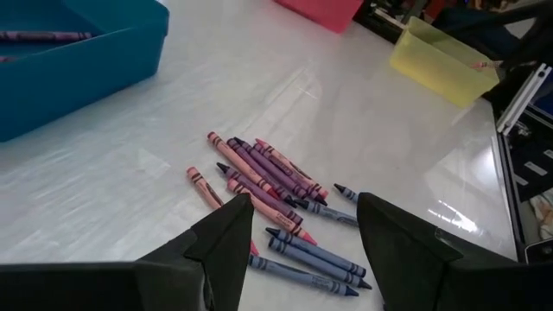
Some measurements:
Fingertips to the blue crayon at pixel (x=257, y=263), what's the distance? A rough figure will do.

About 11 centimeters from the blue crayon at pixel (x=257, y=263).

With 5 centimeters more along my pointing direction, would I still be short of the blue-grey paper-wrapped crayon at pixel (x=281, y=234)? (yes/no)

yes

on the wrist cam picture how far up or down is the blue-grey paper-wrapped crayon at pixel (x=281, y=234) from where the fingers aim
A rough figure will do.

8 centimeters down in the tool frame.

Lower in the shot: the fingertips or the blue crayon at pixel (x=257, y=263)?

The blue crayon at pixel (x=257, y=263) is lower in the shot.

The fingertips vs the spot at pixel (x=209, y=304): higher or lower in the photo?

In the photo, the fingertips appear higher than the spot at pixel (x=209, y=304).

